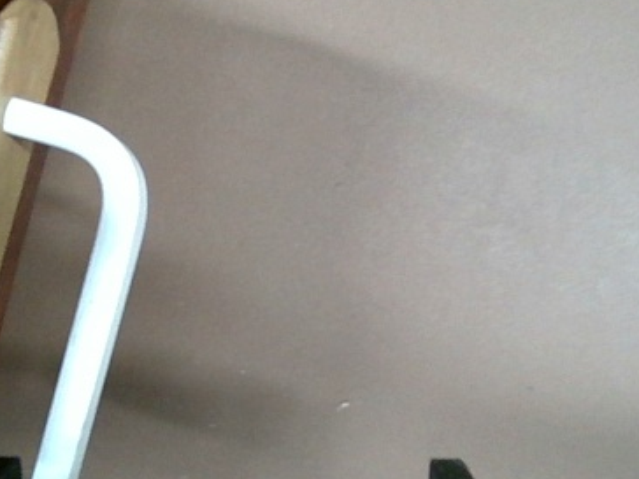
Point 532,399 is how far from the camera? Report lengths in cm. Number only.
28.2
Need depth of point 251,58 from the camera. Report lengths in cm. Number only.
28.1
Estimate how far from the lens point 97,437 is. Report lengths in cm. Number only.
28.0
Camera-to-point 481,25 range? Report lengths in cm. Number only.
28.2
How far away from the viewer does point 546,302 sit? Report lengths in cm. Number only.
28.2
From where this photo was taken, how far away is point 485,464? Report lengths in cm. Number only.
28.2
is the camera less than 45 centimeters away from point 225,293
Yes.
